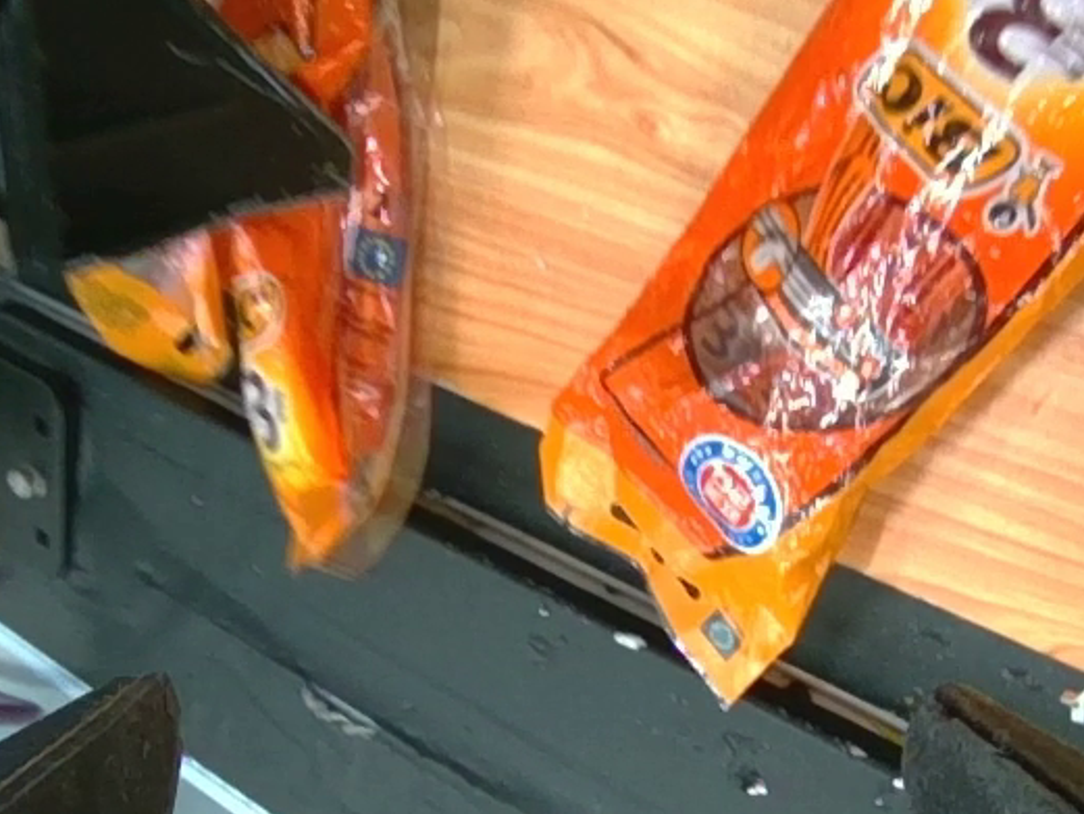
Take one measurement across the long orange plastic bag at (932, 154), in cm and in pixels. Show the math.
Physical size ≈ 6.3 cm
Edge pixels: (808, 41), (1074, 284)
Size in the image = √((1074 − 808)² + (284 − 41)²) = 360 px
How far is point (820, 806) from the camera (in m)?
0.298
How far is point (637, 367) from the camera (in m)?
0.272
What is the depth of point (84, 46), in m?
0.245
